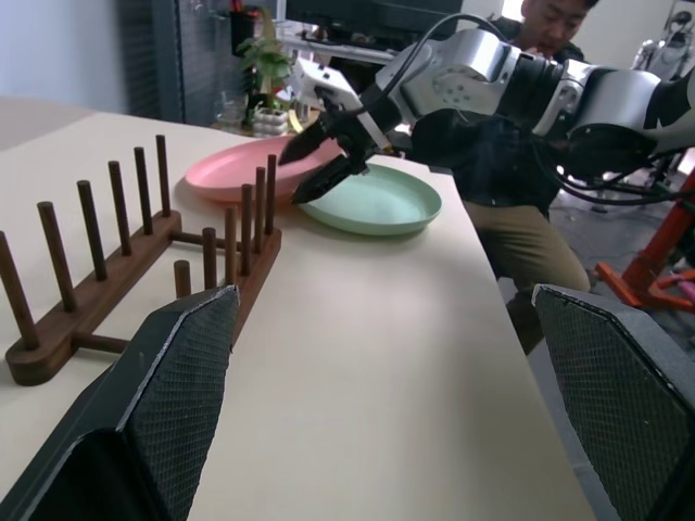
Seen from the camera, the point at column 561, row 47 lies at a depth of 40.9 inches.
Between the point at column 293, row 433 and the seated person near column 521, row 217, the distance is 34.8 inches.
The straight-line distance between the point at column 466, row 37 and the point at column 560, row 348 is 14.4 inches.
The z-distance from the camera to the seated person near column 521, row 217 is 39.1 inches.
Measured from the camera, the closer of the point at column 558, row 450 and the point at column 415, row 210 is the point at column 558, row 450.
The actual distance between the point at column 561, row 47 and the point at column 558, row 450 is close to 42.8 inches.
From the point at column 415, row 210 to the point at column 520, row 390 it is 11.2 inches.
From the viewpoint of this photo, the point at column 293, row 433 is 9.9 inches away.
